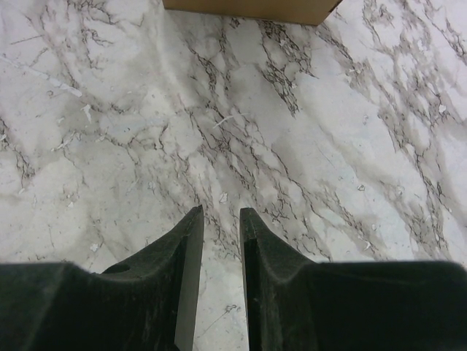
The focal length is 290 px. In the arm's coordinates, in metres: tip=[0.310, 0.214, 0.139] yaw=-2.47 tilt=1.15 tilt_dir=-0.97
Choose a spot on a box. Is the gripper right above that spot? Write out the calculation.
Box: at (297, 11)
Going straight down, the gripper lands at: (206, 231)
Gap right in the image: about 0.094 m
Gap up in the image: about 0.236 m
Image right, in the arm's axes = (cos(yaw), sin(yaw)) = (cos(-2.47), sin(-2.47)) = (-0.783, -0.622)
Image up, in the arm's axes = (-sin(yaw), cos(yaw)) = (0.622, -0.783)
Move = gap right * image right + gap up * image up = 0.094 * (-0.783, -0.622) + 0.236 * (0.622, -0.783) = (0.073, -0.243) m
Goal = tip + move = (0.310, 0.214) + (0.073, -0.243) = (0.383, -0.029) m
Distance to move = sqrt(0.073^2 + (-0.243)^2) = 0.254 m
Lined up (within 0.02 m)? 0.254 >= 0.02, so no
